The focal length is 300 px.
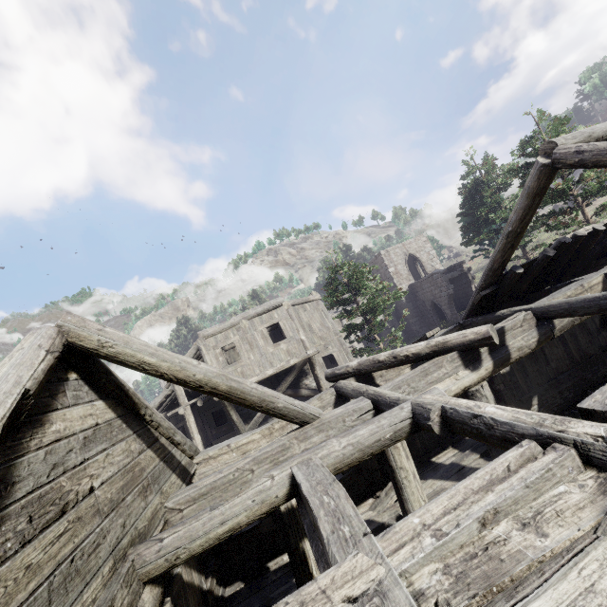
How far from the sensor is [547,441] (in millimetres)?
2596

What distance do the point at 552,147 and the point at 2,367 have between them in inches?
370

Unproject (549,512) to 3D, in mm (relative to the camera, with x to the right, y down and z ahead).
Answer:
(1658, 1409, 2045)

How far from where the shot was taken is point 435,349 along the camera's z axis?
7008 millimetres

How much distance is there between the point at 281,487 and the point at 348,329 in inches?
614

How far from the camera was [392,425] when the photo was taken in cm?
444

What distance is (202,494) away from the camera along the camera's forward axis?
5.24m

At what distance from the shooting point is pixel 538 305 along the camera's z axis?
7254 mm

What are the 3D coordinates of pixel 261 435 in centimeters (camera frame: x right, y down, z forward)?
(-111, 348, 798)

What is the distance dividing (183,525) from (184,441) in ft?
11.5

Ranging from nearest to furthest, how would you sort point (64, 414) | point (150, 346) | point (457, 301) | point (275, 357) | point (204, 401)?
point (64, 414)
point (150, 346)
point (275, 357)
point (204, 401)
point (457, 301)

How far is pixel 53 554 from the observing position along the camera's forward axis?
280 centimetres

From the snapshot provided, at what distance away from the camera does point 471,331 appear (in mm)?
6504

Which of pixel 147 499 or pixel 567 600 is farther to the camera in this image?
pixel 147 499

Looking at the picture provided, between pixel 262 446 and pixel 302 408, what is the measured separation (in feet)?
9.37

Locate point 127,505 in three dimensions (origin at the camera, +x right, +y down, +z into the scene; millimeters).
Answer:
(-2421, 2786, 4176)

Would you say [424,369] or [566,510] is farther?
[424,369]

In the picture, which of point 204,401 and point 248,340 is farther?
point 204,401

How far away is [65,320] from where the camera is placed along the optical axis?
4.01m

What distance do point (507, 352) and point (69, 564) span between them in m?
8.02

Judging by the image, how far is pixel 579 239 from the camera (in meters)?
8.51

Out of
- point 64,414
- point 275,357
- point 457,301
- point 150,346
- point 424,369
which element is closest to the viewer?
point 64,414

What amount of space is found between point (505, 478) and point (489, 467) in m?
0.20
